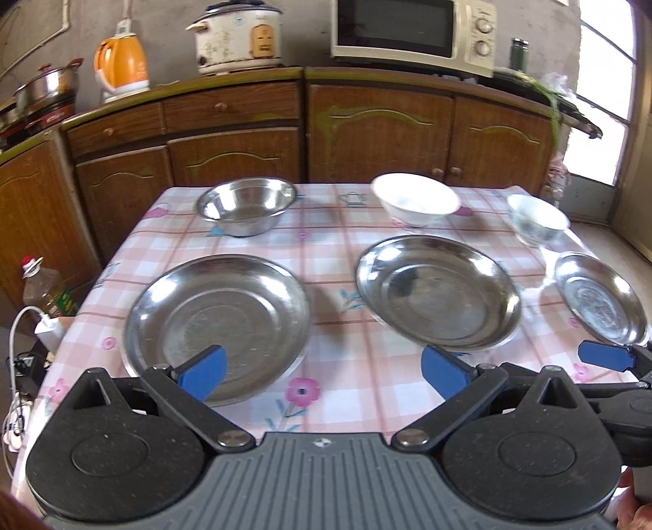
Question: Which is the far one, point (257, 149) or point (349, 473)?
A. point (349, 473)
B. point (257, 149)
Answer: B

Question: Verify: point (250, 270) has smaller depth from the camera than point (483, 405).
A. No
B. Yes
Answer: A

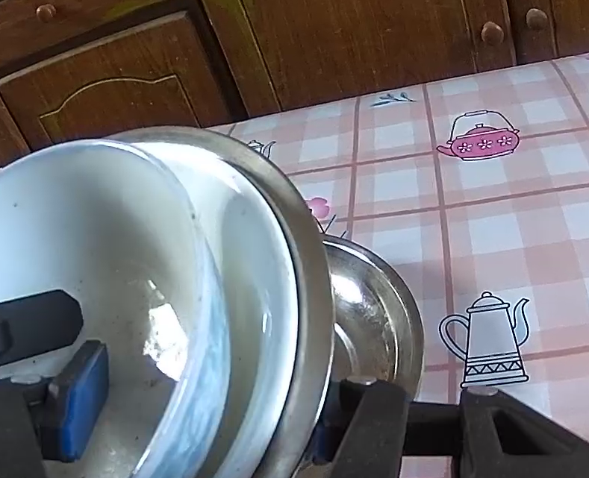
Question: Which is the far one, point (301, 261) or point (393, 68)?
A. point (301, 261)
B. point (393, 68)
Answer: B

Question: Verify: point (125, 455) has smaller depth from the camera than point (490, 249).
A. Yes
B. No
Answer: A

